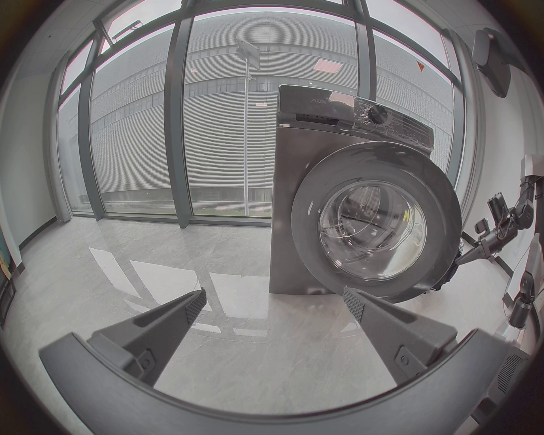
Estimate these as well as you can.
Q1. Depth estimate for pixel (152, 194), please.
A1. 1.207 m

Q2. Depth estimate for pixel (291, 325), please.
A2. 0.543 m

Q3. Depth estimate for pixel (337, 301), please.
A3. 0.647 m

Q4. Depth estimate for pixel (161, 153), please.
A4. 1.037 m

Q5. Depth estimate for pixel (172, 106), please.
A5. 0.794 m

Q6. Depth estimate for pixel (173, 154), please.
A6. 0.949 m

